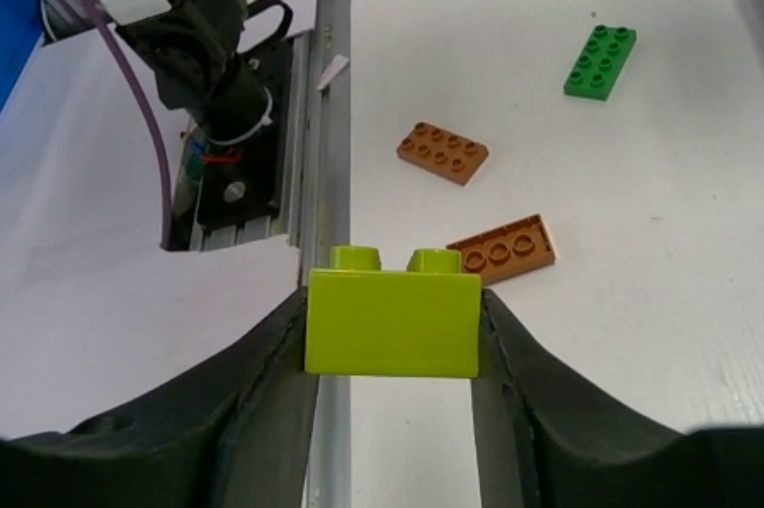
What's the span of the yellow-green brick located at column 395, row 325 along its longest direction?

3.2 cm

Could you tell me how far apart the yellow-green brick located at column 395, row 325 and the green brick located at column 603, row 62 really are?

40.2 cm

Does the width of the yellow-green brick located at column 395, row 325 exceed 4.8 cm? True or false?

false

